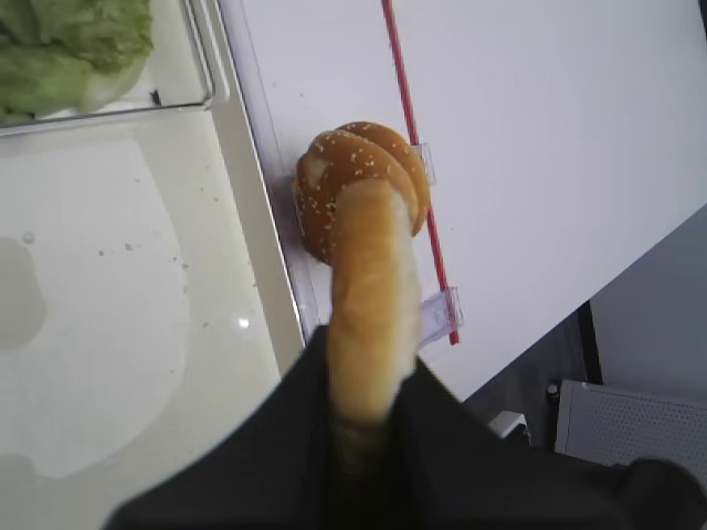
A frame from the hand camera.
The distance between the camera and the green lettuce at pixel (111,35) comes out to 26.5 centimetres.
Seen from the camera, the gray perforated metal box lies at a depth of 190.9 centimetres.
